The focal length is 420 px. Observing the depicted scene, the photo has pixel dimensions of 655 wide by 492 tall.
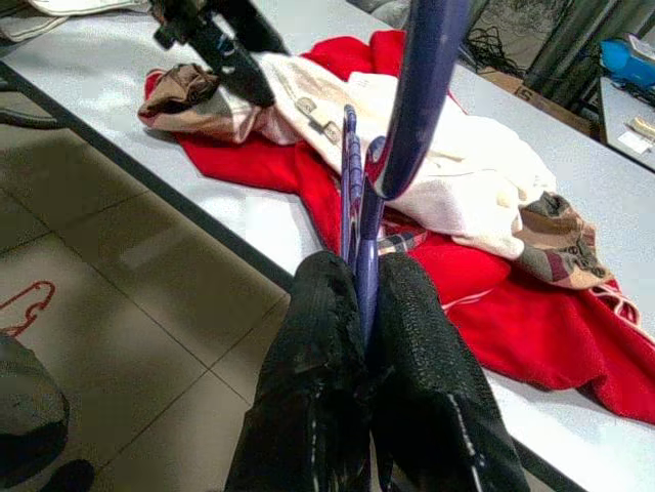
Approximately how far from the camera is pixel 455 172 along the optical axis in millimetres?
355

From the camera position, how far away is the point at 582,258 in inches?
14.08

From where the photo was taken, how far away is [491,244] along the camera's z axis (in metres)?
0.308

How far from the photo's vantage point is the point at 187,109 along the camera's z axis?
30.7 centimetres

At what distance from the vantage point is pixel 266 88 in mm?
310

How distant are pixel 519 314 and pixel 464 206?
9.0cm

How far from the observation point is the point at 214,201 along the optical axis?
0.289 meters

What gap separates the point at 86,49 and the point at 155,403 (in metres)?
0.720

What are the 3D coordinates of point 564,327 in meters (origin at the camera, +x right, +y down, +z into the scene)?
(0.174, 0.063, 0.303)

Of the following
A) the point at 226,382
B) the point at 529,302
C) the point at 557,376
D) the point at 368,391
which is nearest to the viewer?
the point at 368,391

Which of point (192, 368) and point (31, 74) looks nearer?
point (31, 74)

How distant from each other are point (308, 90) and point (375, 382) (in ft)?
1.047

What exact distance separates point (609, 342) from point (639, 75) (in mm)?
1332

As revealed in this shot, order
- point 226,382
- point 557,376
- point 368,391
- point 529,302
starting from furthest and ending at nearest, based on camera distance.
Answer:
point 226,382 → point 529,302 → point 557,376 → point 368,391

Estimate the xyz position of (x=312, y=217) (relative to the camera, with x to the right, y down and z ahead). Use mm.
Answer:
(-10, -17, 304)

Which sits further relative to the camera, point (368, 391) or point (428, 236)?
point (428, 236)

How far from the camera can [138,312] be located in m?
0.985

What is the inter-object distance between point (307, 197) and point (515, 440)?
20.5cm

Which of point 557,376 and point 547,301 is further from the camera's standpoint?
point 547,301

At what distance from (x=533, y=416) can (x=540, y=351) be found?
0.048 m

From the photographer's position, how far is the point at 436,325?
0.065 meters

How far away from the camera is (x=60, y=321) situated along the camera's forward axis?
914 mm

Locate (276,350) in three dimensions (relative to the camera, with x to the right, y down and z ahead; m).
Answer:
(-0.008, 0.017, 0.065)
